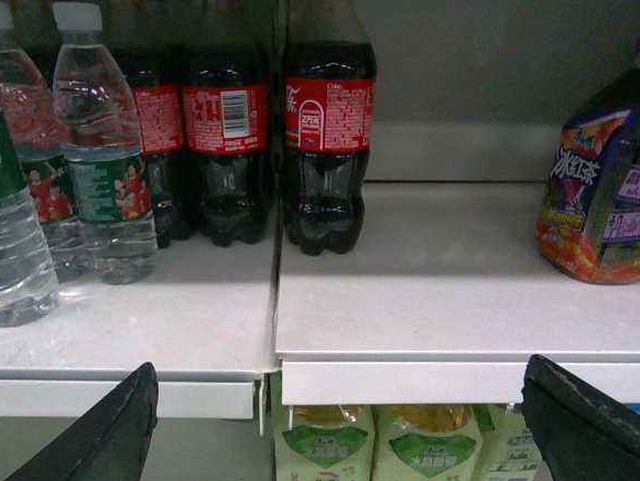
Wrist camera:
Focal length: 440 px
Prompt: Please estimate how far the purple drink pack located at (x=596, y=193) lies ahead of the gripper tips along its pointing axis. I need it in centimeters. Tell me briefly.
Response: Around 27.2 centimeters to go.

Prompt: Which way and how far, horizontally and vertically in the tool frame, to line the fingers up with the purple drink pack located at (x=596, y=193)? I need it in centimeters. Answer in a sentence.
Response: It's 23.3 centimeters to the right and 5.2 centimeters down.

